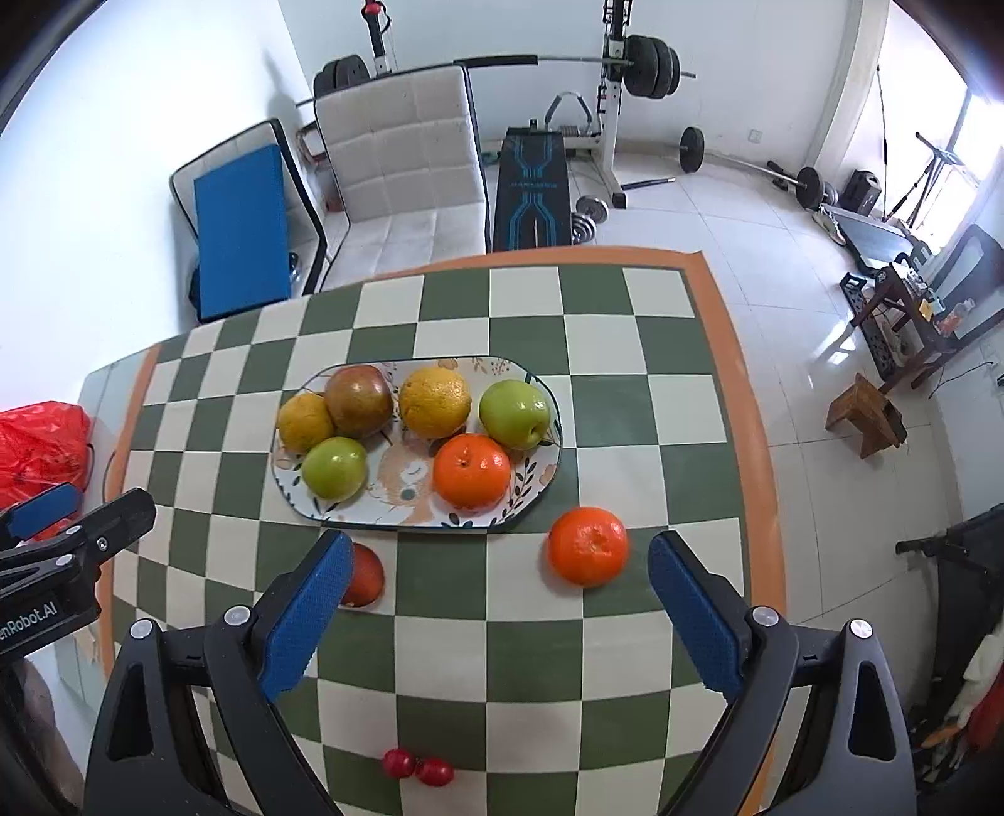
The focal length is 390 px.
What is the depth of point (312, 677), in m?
0.278
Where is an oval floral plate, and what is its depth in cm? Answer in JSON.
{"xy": [399, 497], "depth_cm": 33.1}
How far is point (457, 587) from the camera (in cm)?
30.7
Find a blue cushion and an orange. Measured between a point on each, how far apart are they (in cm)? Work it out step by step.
Blue cushion: pixel (238, 199), depth ≈ 70.7 cm
Orange: pixel (472, 471), depth ≈ 28.8 cm
Offset in the image plane ≈ 90.5 cm
Depth offset = 70.7 - 28.8 = 41.9 cm
Straight-line distance = sqrt(offset in the image plane^2 + depth offset^2) = sqrt(90.5^2 + 41.9^2) = 99.7 cm
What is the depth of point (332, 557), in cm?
9.8
